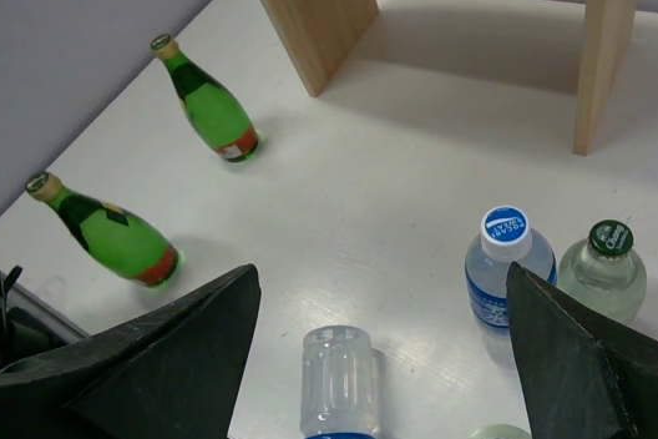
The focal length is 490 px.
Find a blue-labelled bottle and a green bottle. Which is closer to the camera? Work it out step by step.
Blue-labelled bottle: at (339, 395), depth ≈ 42.7 cm
Green bottle: at (219, 121), depth ≈ 62.3 cm
Comparison: 42.7 < 62.3
Closer: blue-labelled bottle
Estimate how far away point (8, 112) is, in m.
0.727
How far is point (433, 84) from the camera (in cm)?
67.3
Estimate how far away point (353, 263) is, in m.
0.551
